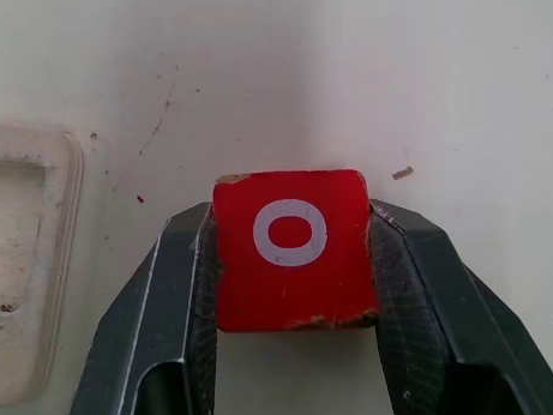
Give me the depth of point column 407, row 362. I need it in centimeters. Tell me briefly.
The depth of point column 407, row 362 is 7.5 centimetres.
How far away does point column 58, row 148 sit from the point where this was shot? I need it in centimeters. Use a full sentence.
Point column 58, row 148 has a depth from the camera of 10.0 centimetres.
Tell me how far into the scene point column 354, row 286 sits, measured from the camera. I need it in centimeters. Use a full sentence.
The camera sees point column 354, row 286 at a depth of 9.2 centimetres.
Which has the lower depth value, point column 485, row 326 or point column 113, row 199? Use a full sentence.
Checking point column 485, row 326 against point column 113, row 199, the one with less depth is point column 485, row 326.
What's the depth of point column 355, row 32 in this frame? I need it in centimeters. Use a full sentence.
Seen from the camera, point column 355, row 32 lies at a depth of 11.3 centimetres.
